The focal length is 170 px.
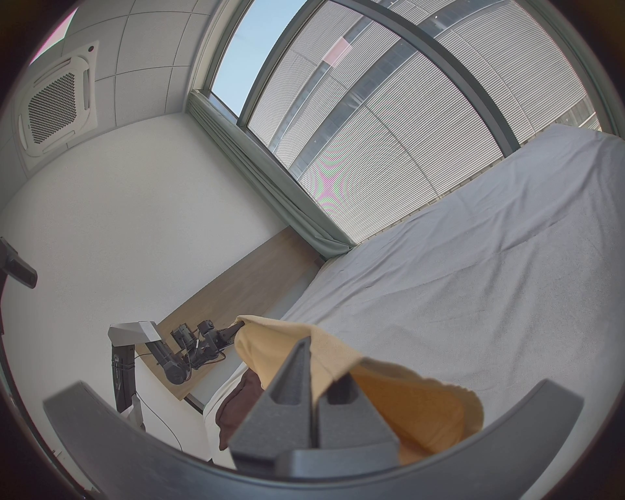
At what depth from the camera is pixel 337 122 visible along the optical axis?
39.85 inches

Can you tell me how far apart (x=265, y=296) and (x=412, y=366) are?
1.018m

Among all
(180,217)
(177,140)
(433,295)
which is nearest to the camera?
(433,295)

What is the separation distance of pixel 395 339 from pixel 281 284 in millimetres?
986

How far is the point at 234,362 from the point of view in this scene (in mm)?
821

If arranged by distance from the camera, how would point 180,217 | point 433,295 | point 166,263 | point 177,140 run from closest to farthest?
point 433,295 → point 166,263 → point 180,217 → point 177,140

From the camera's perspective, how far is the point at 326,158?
1.184 metres

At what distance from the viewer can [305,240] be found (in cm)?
143.6

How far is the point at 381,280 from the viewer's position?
62.2cm

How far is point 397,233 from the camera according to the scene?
904 millimetres

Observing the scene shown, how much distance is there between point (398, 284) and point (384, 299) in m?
0.072

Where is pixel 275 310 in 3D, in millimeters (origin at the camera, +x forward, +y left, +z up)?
(1121, 258, -417)

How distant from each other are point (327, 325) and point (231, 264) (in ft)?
2.747

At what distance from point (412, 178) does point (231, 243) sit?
135.1 centimetres

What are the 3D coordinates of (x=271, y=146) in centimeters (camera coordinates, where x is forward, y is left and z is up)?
(138.3, 37.2, 94.7)

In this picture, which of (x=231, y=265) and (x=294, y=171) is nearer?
(x=231, y=265)

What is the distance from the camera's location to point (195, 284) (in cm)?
92.5

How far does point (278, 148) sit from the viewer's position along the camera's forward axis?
1.356 meters

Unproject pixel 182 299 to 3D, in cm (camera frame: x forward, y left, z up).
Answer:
(83.7, 77.9, -30.0)

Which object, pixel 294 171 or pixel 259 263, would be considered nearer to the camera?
pixel 259 263

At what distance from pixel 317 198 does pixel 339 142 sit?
1.585ft

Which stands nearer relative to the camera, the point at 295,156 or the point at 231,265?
the point at 231,265

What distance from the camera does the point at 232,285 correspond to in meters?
1.032
